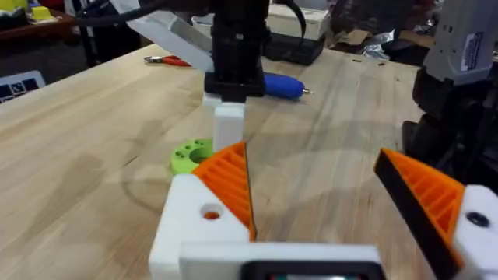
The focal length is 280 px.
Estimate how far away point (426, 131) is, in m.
0.429
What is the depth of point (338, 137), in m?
0.515
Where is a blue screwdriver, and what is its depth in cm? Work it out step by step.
Position in the image: (285, 88)
Edges: (285, 98), (289, 76)
Apparent span = √((289 - 285)² + (98 - 76)²) = 22 px
True span ≈ 4.5 cm
Distance from the camera = focal length × true span / apparent span = 280 × 4.5 / 22 = 57.3 cm
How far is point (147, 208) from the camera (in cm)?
35.4
